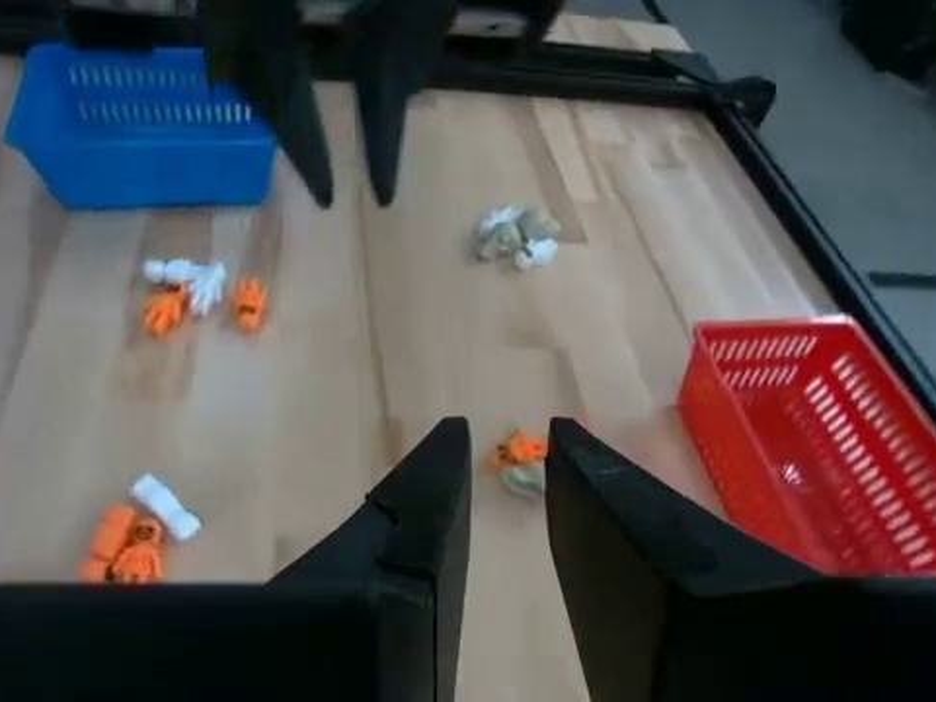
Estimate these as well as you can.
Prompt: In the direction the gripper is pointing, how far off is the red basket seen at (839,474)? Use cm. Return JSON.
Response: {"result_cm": 22.5}

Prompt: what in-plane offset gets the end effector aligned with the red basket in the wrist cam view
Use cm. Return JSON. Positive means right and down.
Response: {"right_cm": 21.0, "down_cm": 14.3}

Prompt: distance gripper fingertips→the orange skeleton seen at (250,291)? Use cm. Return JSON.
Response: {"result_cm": 30.1}

